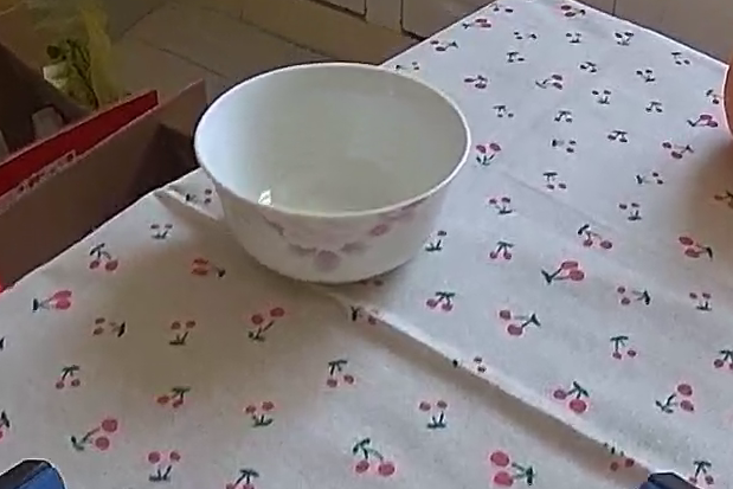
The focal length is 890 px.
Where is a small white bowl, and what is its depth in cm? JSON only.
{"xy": [333, 167], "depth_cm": 39.4}
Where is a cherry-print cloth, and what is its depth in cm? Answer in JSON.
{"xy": [616, 306], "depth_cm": 35.0}
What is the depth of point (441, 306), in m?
0.352
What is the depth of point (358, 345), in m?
0.337
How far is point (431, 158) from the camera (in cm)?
36.4
